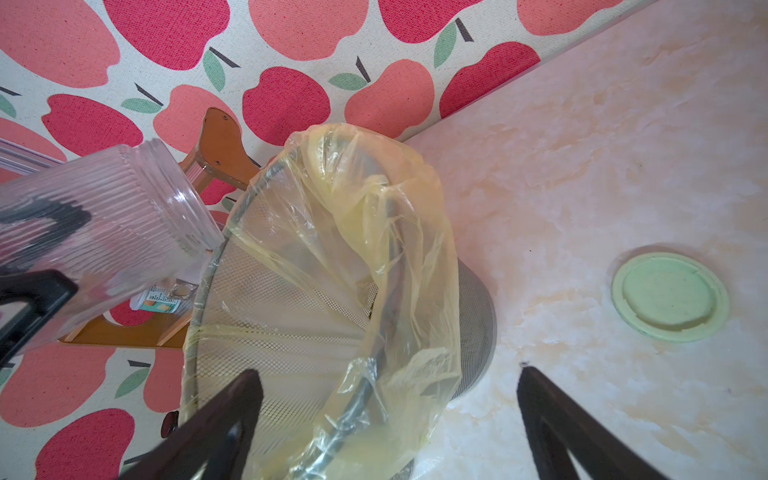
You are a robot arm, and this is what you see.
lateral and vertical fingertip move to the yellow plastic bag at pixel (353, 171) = Left: 0.9 inches; up: 1.6 inches
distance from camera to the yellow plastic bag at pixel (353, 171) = 7.1 inches
